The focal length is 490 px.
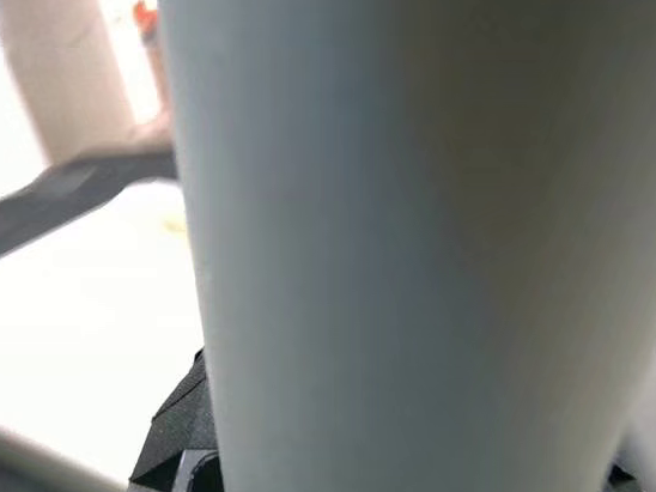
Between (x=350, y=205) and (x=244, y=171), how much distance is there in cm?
1.1

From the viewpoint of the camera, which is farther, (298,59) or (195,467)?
(195,467)

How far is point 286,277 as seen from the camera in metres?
0.049

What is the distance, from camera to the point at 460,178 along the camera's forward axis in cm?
4.4

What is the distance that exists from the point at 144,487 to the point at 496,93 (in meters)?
0.063

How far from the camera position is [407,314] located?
0.157 feet

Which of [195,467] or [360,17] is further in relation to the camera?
[195,467]

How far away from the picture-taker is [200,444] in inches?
2.61

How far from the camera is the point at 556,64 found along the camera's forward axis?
41 millimetres

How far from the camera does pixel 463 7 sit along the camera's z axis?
3.9cm

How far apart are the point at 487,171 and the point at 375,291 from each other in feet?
0.049

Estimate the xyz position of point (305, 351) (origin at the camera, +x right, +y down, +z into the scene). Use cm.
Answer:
(-0.2, 1.1, 5.1)

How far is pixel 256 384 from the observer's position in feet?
0.183

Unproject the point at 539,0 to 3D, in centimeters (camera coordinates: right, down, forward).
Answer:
(1.6, -1.9, 3.9)

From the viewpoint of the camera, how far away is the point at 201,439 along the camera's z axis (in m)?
0.067

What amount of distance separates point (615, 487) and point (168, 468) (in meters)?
0.060

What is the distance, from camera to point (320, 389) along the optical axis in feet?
0.172

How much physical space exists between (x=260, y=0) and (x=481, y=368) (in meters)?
0.041

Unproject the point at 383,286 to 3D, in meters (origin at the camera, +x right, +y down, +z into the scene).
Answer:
(0.005, 0.004, 0.047)
